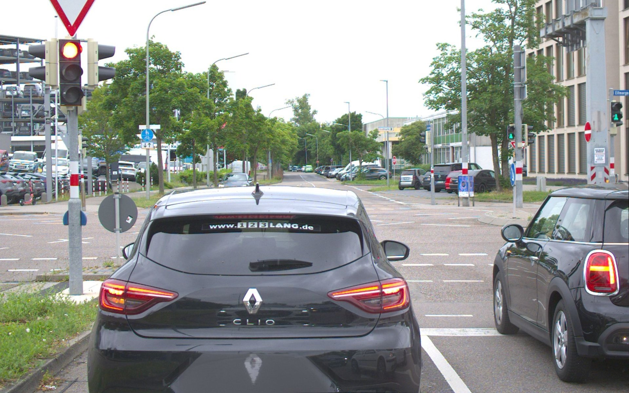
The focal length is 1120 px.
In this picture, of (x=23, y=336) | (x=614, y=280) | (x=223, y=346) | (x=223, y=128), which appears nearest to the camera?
(x=223, y=346)

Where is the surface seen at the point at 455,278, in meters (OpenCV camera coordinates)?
(2.11, 1.26, 16.64)

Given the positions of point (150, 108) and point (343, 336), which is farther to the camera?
point (150, 108)

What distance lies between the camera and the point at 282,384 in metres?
5.34

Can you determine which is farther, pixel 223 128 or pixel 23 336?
pixel 223 128

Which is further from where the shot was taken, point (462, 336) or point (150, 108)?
point (150, 108)

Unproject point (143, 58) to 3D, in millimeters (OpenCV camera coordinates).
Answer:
(-8420, -6636, 56016)

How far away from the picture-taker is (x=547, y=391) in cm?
789

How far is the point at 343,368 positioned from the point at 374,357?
16cm

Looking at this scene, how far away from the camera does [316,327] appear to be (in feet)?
17.5

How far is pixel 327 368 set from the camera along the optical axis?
210 inches

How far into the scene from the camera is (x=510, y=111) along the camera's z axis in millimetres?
57618

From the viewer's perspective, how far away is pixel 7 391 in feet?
23.7

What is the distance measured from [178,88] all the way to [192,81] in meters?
0.71

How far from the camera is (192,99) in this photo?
5448 cm

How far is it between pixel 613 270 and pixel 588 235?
1.01m

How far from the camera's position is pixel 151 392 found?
209 inches

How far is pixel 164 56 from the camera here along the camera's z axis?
55811 millimetres

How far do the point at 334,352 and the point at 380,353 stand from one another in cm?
26

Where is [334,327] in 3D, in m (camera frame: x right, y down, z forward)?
(0.10, 0.64, 5.38)

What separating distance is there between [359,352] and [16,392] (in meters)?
2.85

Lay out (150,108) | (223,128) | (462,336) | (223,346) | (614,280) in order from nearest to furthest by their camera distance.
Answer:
1. (223,346)
2. (614,280)
3. (462,336)
4. (150,108)
5. (223,128)

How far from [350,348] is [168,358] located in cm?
87
